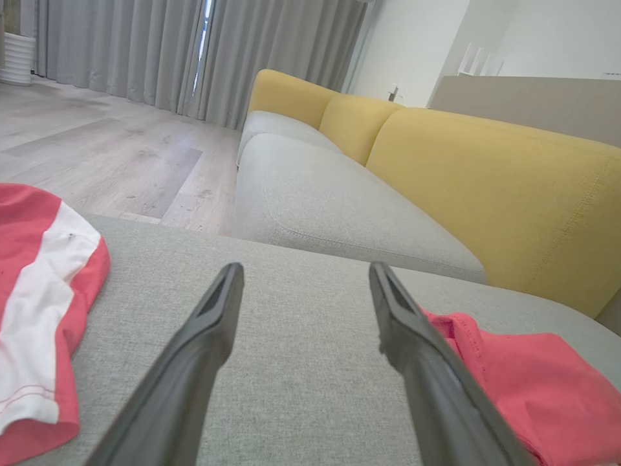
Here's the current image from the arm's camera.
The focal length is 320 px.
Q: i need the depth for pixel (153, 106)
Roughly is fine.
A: 322 centimetres from the camera.
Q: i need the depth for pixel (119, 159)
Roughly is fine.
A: 159 centimetres from the camera.
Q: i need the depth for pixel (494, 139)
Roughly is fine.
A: 92 centimetres from the camera.
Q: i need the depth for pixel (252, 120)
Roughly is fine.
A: 211 centimetres from the camera.
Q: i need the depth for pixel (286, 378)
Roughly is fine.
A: 21 centimetres from the camera.
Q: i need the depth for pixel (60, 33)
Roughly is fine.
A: 279 centimetres from the camera.
